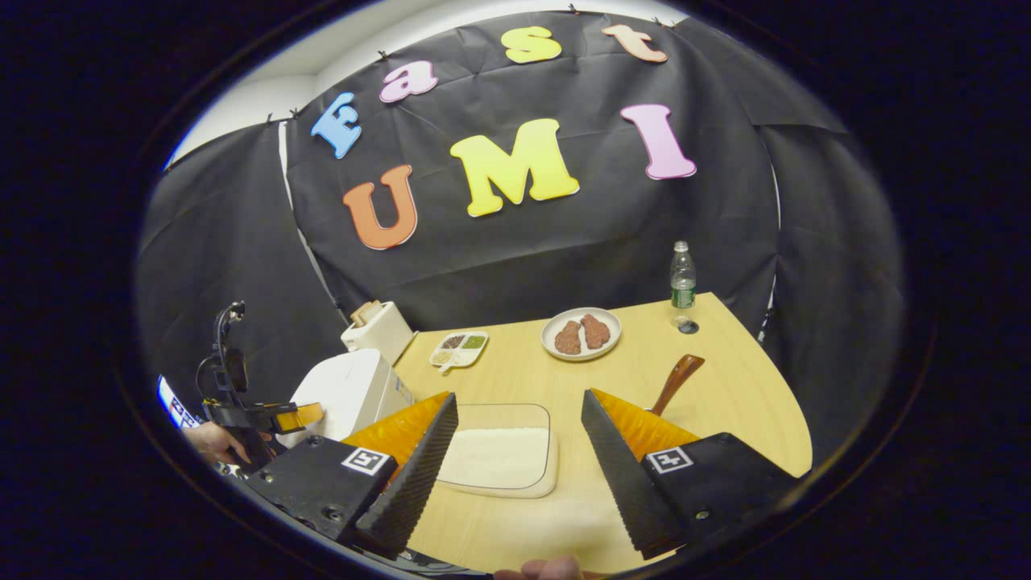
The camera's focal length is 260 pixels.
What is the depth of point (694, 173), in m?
0.587
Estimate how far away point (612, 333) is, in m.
0.601
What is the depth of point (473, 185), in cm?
74.2
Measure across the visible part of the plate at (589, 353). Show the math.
Real span ~ 20.5 cm
Edges: (541, 333), (620, 333)
Apparent span = 620 - 541 = 79 px
